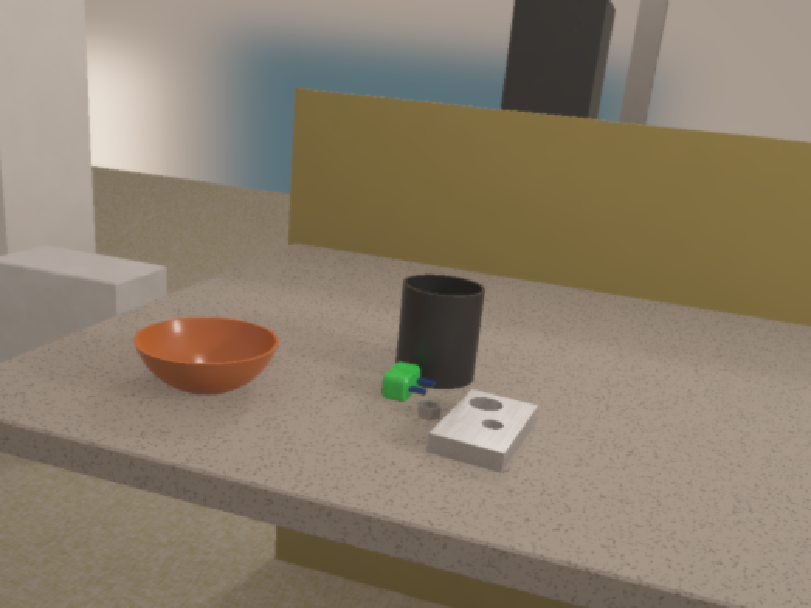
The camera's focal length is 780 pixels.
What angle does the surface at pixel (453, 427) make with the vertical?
about 90°

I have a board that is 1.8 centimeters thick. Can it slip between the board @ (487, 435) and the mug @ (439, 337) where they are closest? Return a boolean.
true

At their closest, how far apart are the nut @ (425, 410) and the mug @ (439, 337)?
about 5.1 centimeters

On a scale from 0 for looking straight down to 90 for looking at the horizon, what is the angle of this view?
about 74°

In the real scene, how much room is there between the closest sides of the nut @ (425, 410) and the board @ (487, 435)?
about 1.3 centimeters

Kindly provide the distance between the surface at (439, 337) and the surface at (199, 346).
about 23.0 centimeters

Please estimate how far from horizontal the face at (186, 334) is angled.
about 62°

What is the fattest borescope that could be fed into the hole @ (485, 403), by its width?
about 3.0 centimeters

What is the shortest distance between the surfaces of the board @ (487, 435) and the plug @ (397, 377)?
about 3.5 centimeters

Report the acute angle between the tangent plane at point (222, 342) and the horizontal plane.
about 55°

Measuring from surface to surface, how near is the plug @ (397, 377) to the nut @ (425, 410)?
about 0.8 centimeters

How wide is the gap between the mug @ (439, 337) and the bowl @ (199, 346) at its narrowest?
about 11.9 centimeters

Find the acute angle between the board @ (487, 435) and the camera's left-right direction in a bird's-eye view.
about 67°

